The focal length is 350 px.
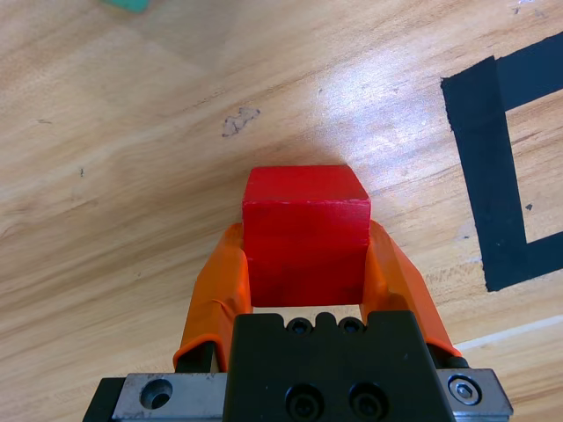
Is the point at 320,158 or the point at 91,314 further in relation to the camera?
the point at 91,314

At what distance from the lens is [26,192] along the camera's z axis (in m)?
0.150

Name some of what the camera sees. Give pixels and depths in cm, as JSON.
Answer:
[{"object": "red cube", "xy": [305, 230], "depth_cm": 10.8}]

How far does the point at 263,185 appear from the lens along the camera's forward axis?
0.386 feet

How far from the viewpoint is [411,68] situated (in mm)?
128

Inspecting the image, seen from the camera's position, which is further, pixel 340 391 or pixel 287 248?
pixel 287 248

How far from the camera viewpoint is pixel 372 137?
138 mm

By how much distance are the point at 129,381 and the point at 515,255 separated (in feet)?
0.538

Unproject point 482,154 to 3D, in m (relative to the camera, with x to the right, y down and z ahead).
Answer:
(0.082, -0.024, 0.140)

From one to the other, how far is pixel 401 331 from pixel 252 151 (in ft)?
0.299

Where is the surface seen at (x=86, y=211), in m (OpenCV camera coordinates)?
(-0.086, -0.001, 0.153)

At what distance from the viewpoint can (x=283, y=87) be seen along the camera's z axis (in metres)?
0.131

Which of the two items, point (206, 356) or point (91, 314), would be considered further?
point (91, 314)

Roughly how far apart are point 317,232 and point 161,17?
0.311ft

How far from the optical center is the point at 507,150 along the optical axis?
0.456ft

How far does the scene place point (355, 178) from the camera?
122 millimetres

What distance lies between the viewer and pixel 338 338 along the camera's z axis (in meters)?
0.075

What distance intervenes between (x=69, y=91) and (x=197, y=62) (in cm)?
5.2
